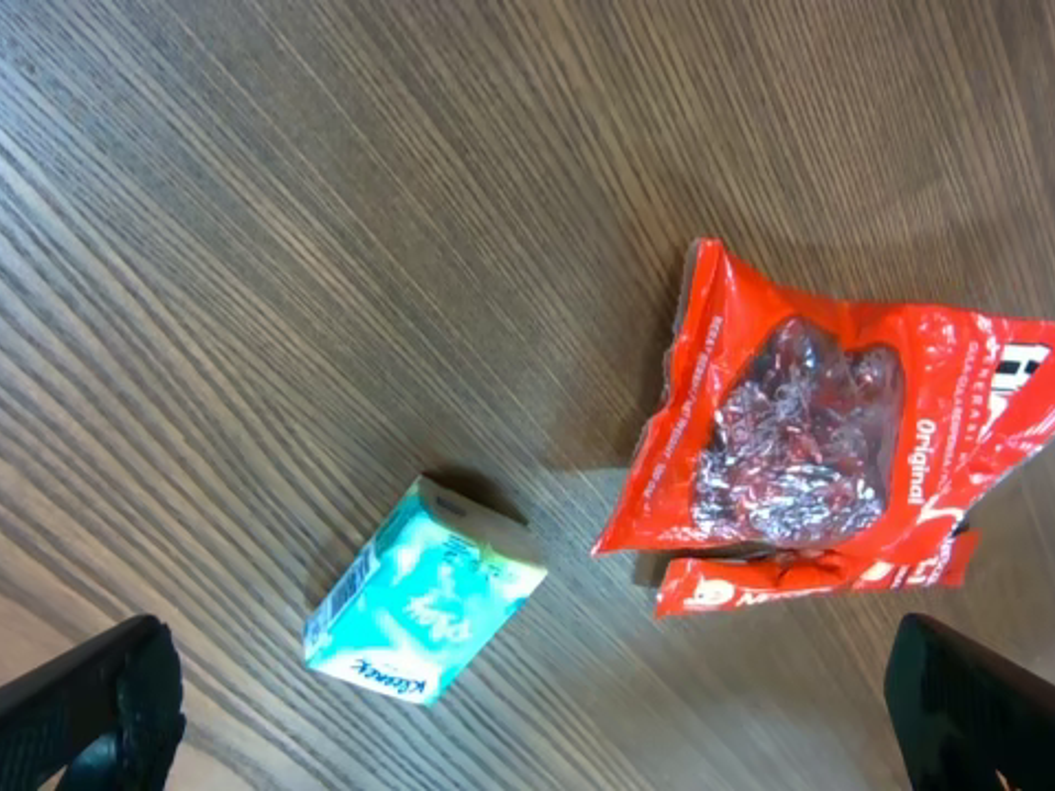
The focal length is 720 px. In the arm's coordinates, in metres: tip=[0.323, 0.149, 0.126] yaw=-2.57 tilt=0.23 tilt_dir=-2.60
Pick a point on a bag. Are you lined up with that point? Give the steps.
Bag: pixel (853, 409)
Going straight down, the gripper lands at: (427, 307)
Offset right in the image ≈ 0.131 m
Offset up in the image ≈ -0.032 m
Image right, in the arm's axes = (cos(yaw), sin(yaw)) = (cos(-2.57), sin(-2.57)) = (-0.841, -0.541)
Image up, in the arm's axes = (-sin(yaw), cos(yaw)) = (0.541, -0.841)
Move = offset right · image right + offset up · image up = 0.131 · (-0.841, -0.541) + (-0.032) · (0.541, -0.841) = (-0.127, -0.044) m
Target = tip + move = (0.323, 0.149) + (-0.127, -0.044) = (0.196, 0.105) m
Distance to move = √((-0.127)² + (-0.044)²) = 0.134 m
Lined up (within 0.02 m)? 0.134 ≥ 0.02, so no
